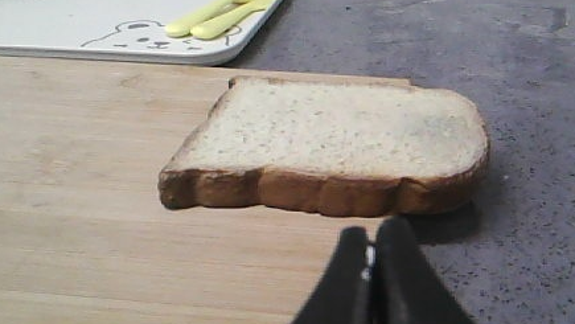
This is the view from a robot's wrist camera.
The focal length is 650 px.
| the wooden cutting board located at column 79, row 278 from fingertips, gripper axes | 10.6 centimeters left, 7.2 centimeters down, 9.6 centimeters forward |
